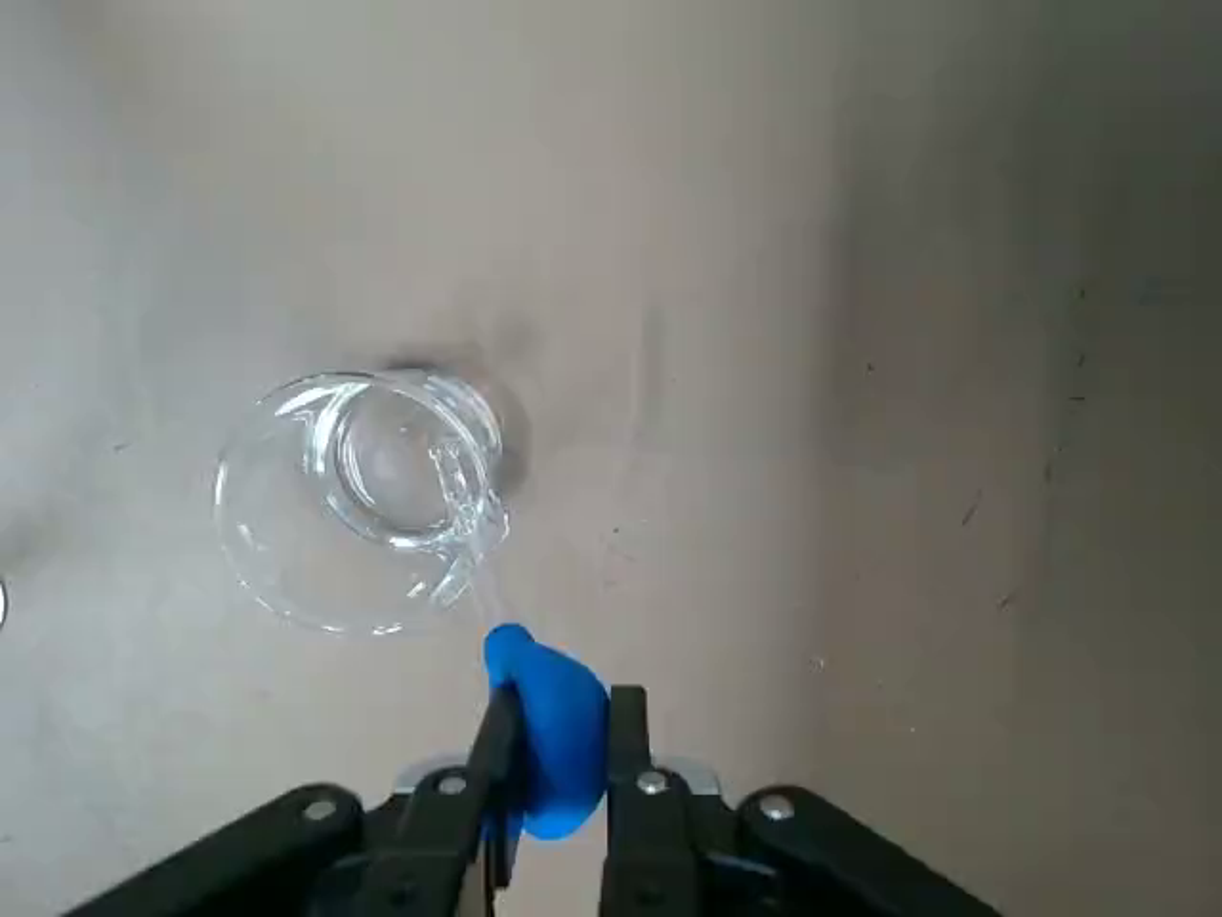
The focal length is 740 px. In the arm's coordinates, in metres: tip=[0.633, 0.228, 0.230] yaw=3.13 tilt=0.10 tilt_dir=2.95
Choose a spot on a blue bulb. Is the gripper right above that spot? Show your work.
Blue bulb: at (550, 736)
Spot straight below the gripper: (573, 720)
Error right in the picture ≈ -0.004 m
Error up in the picture ≈ 0.006 m (as if seen from straight overhead; perspective puts the point's pixel below the landing spot)
Picture right, in the arm's axes = (cos(yaw), sin(yaw)) = (cos(3.13), sin(3.13)) = (-1.000, 0.012)
Picture up, in the arm's axes = (-sin(yaw), cos(yaw)) = (-0.012, -1.000)
Move = error right * picture right + error up * picture up = -0.004 * (-1.000, 0.012) + 0.006 * (-0.012, -1.000) = (0.004, -0.006) m
New position = tip + move = (0.633, 0.228) + (0.004, -0.006) = (0.637, 0.222) m
Distance to move = sqrt(0.004^2 + (-0.006)^2) = 0.007 m
Lined up (within 0.02 m)? 0.007 < 0.02, so yes
